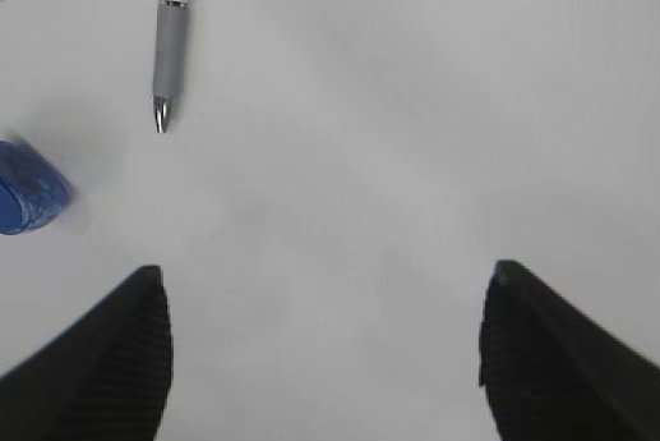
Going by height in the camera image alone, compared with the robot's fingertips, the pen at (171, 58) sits higher.
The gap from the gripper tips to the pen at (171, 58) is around 170 mm.
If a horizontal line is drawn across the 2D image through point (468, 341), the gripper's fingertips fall above it.
